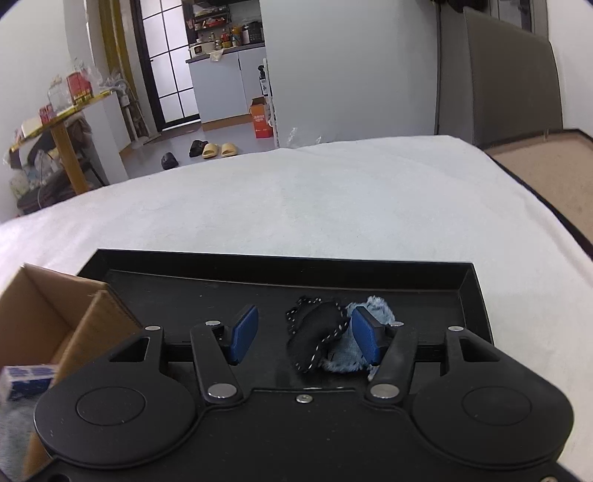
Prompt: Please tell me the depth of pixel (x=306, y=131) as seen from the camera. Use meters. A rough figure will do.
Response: Somewhere near 1.32 meters.

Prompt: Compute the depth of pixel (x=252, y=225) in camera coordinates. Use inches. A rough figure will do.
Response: The depth is 13 inches.

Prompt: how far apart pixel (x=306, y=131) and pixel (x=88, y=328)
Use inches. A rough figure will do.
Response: Straight line: 54 inches.

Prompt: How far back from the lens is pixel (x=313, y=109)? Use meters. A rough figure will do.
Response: 1.27 meters from the camera.

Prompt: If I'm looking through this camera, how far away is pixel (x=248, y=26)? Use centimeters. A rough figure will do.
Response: The depth is 189 centimeters.

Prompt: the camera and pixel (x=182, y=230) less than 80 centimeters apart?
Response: Yes

